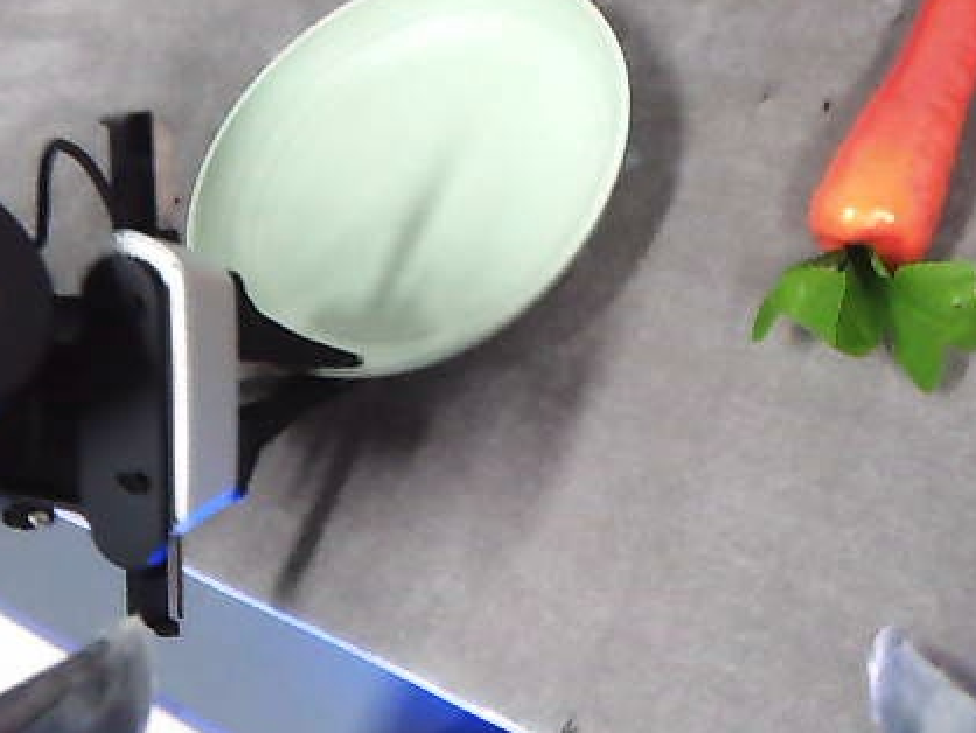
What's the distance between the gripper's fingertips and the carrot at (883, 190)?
~262 mm

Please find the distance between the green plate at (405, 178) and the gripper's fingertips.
~368 mm

